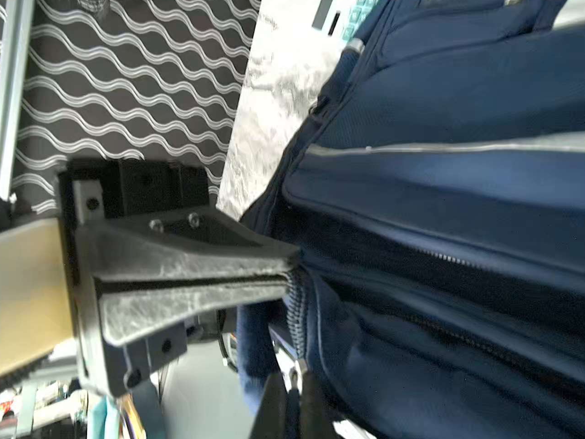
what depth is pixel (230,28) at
That's 71.4 cm.
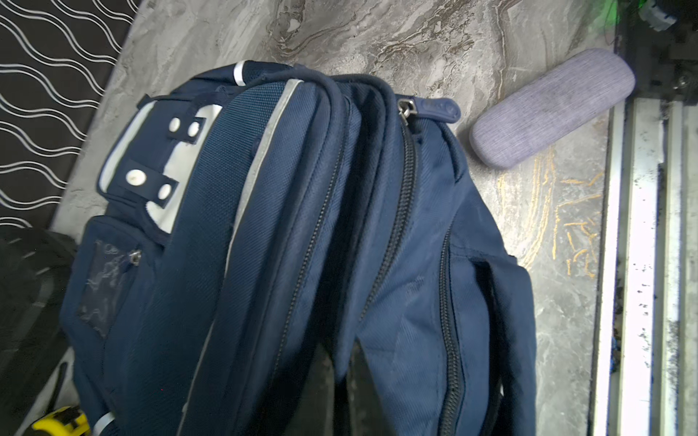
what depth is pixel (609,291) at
That's 23.4 cm.
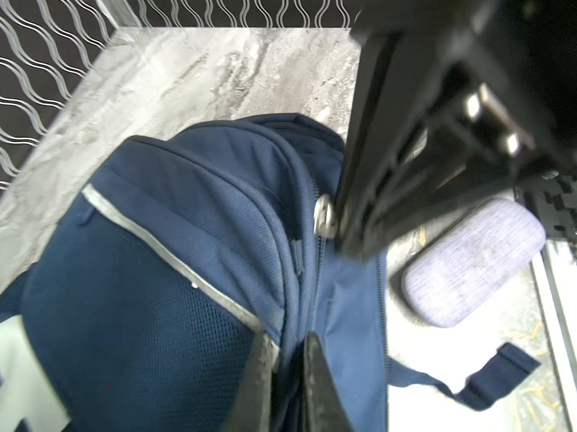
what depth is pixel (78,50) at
That's 46.0 cm.
